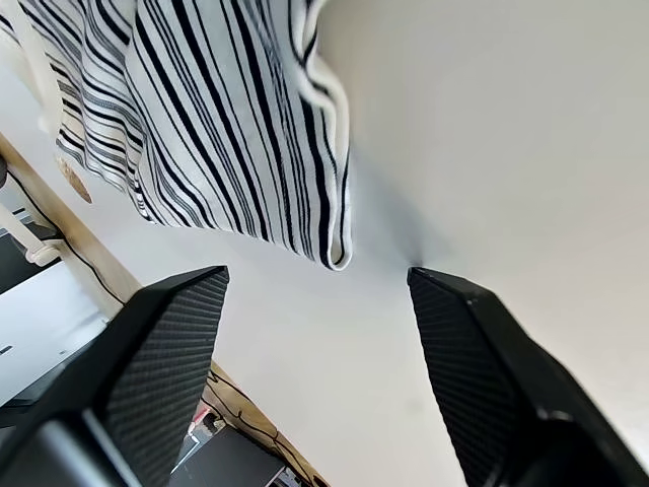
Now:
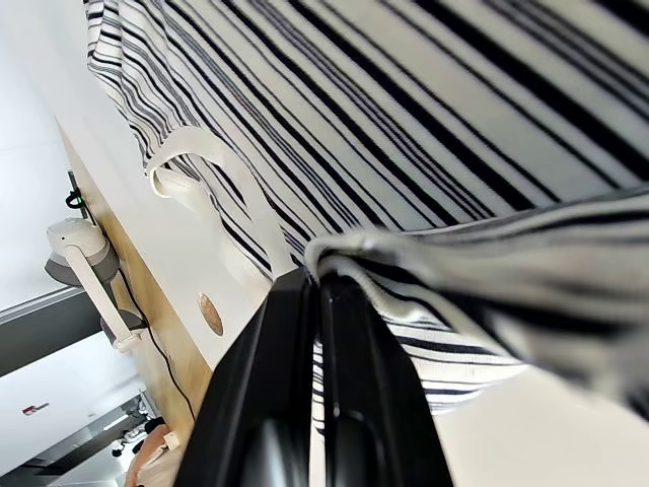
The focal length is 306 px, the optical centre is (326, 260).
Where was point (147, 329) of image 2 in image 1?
[63, 241]
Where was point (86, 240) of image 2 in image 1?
out of view
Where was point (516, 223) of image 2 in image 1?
moved
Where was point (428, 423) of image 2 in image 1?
on the gripper
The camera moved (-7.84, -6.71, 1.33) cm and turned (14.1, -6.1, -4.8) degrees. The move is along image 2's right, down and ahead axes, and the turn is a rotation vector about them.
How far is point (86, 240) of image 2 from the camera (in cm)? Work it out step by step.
Same point in image 1: out of view, so can't triangulate
Estimated depth ≈ 58.0 cm
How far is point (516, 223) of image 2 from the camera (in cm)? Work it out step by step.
Same point in image 1: it moved, so can't triangulate
Estimated depth ≈ 7.2 cm
